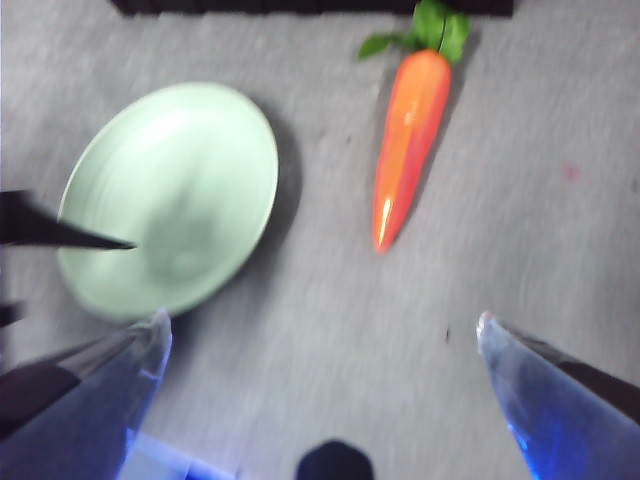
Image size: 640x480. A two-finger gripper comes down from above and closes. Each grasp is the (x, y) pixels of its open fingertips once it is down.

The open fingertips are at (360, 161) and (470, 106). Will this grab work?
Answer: Yes

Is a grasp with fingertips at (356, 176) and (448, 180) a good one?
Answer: Yes

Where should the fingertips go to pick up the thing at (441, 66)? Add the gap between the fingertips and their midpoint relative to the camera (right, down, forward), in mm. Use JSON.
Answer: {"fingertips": [[370, 153], [442, 164]], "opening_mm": 53, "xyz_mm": [56, -58, 327]}

